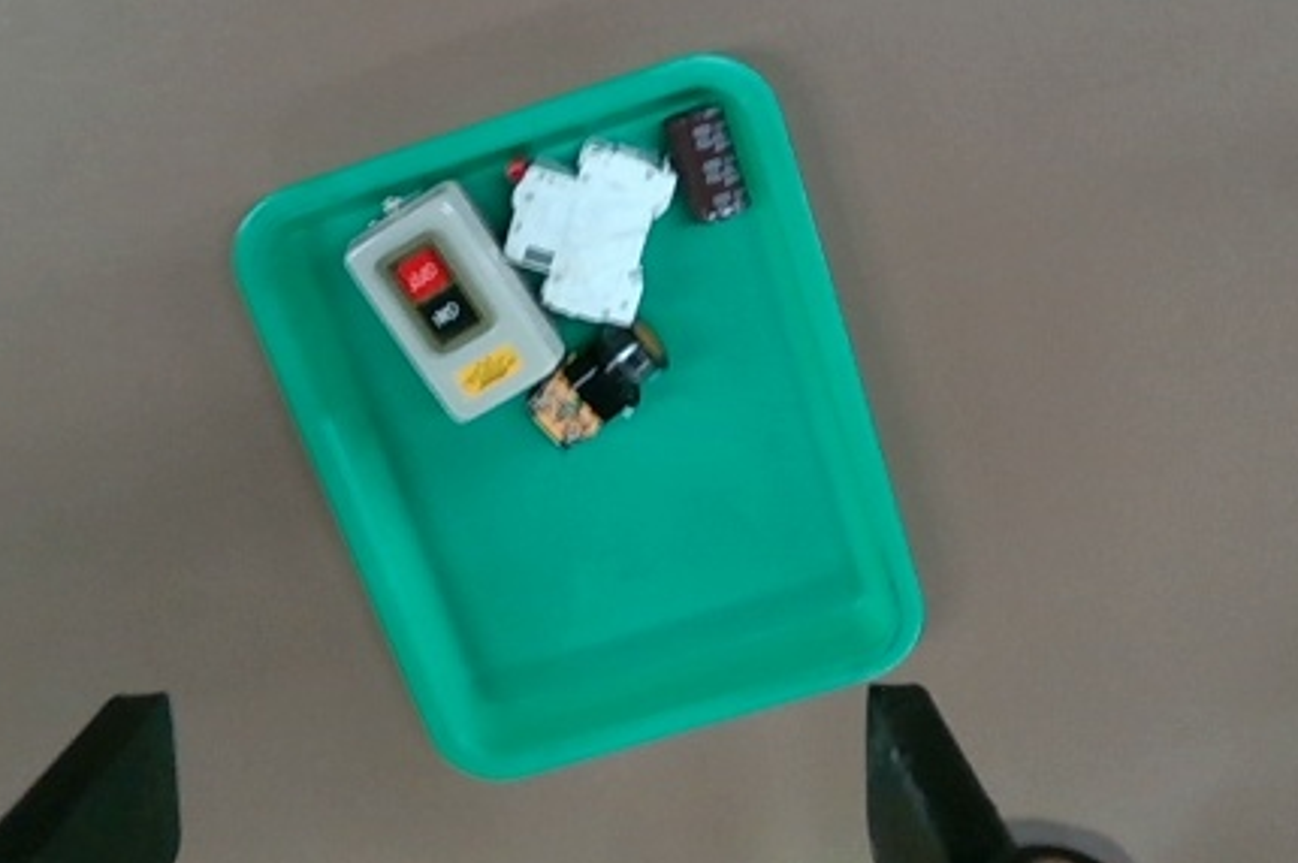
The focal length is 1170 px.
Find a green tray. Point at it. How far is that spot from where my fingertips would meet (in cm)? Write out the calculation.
Where the fingertips would meet: at (527, 711), depth ≈ 16.4 cm
Green tray: at (689, 571), depth ≈ 61.1 cm
Ahead = object depth − fingertip depth = 61.1 − 16.4 = 44.7 cm
Right of the fingertips ≈ 5.7 cm
Down from the fingertips ≈ 9.6 cm
Total distance = √(ahead² + right² + down²) = √(44.7² + 5.7² + 9.6²) = 46.1 cm
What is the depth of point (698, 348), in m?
0.579
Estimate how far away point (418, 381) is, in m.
0.583
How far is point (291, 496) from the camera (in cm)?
60.5
